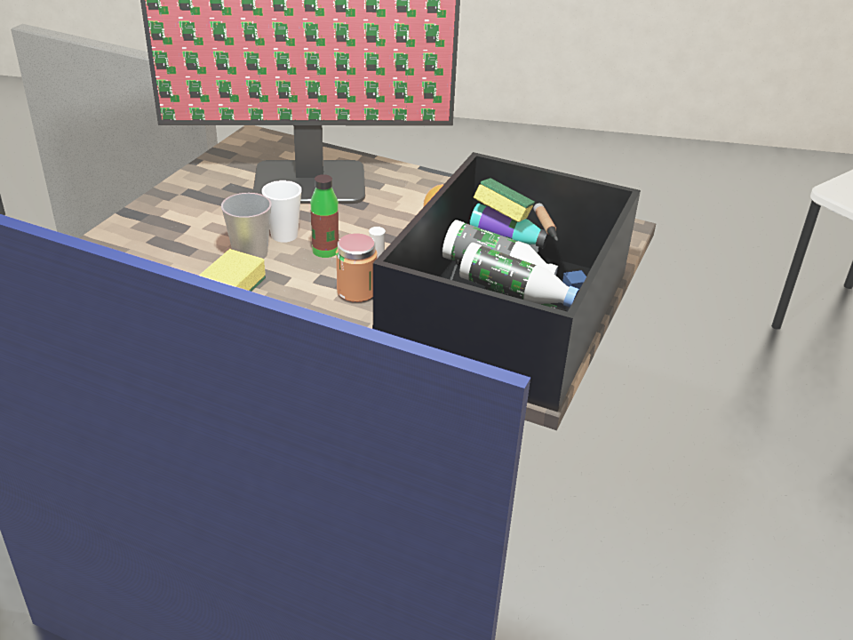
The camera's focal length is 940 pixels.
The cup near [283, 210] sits 1.7 m from the camera.
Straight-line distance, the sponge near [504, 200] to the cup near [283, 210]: 0.4 m.
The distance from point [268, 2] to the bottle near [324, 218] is 0.4 m.
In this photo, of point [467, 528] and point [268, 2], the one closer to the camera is point [467, 528].
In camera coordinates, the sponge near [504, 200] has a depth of 1.5 m.
